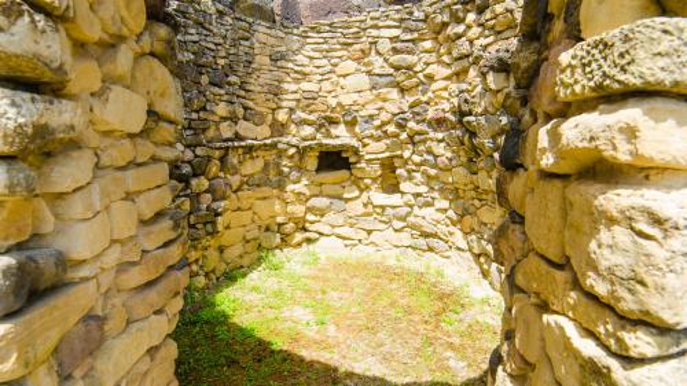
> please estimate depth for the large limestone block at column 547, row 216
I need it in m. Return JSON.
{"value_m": 1.338}
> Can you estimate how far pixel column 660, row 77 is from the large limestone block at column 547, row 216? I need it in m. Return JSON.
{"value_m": 0.479}
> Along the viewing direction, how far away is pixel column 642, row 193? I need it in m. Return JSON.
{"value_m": 1.034}
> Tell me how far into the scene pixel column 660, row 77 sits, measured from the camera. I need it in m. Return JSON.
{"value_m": 0.999}
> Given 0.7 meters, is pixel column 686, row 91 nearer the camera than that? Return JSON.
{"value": false}
